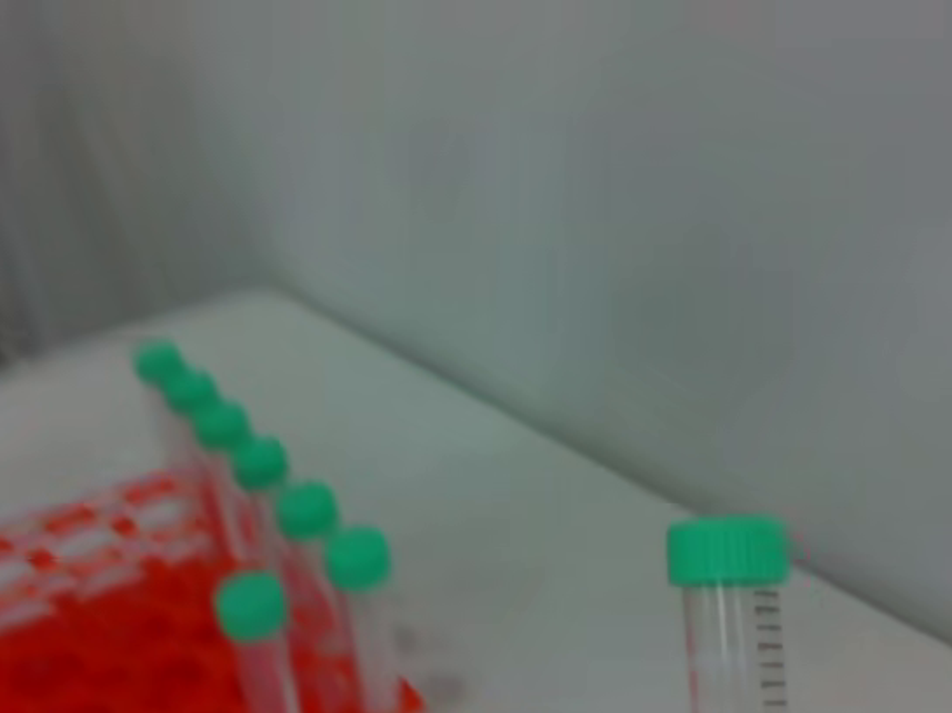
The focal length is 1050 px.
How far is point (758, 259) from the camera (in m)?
0.467
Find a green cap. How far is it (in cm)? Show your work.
Location: (252, 607)
Edges: (215, 610), (286, 603)
Size in pixels = √((286 − 215)² + (610 − 603)²) = 71 px
True size ≈ 2.1 cm
Distance from the camera = focal length × true size ÷ size in pixels = 1050 × 2.1 ÷ 71 = 31.1 cm
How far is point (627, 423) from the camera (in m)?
0.575
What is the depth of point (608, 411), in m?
0.582
